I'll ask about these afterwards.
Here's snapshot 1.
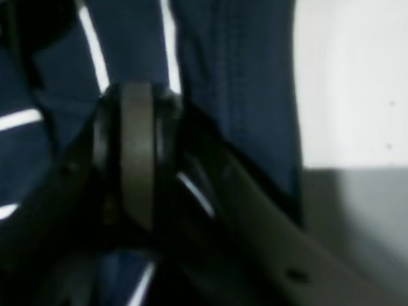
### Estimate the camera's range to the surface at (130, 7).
12.8 cm

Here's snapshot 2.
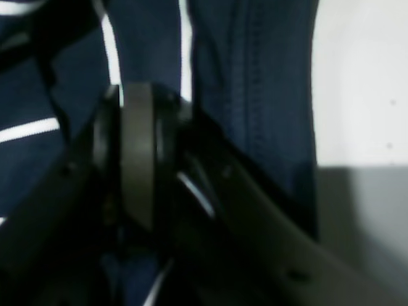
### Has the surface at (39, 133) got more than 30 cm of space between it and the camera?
no

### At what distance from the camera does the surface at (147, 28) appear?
13.2 cm

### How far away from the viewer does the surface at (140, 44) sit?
13.2 cm

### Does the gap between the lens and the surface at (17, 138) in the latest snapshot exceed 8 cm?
yes

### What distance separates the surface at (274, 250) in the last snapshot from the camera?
6.4 cm

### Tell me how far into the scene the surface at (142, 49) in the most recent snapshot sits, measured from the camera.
13.2 cm

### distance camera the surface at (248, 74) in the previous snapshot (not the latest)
12.8 cm

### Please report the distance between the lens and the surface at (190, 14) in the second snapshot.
13.2 cm

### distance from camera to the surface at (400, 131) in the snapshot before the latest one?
14.3 cm

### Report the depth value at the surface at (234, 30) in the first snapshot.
12.6 cm

